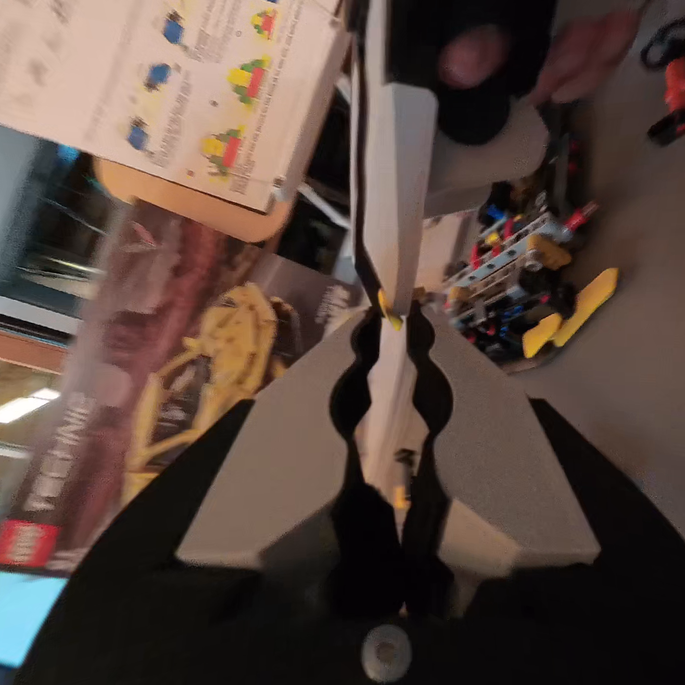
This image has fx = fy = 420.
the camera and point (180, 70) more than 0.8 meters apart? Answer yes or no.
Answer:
no
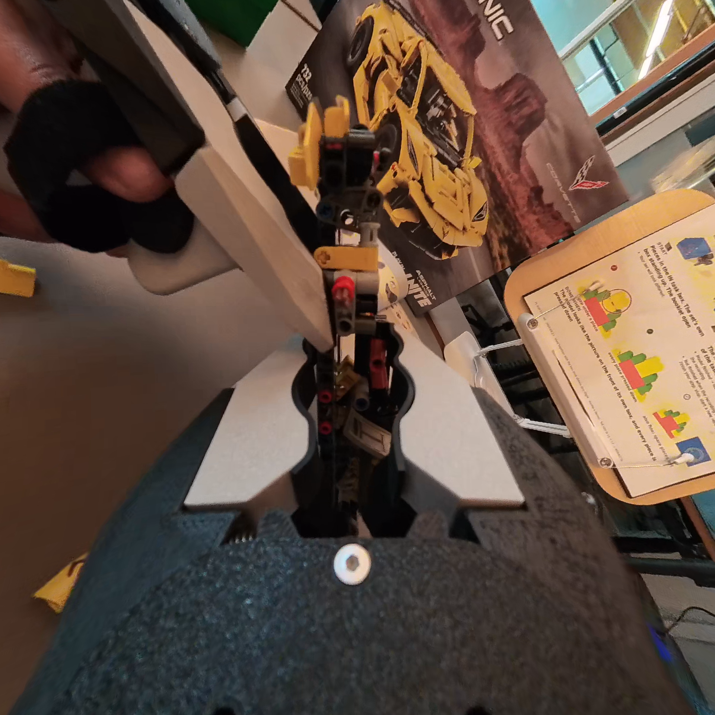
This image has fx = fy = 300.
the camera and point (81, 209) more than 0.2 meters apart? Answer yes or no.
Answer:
no
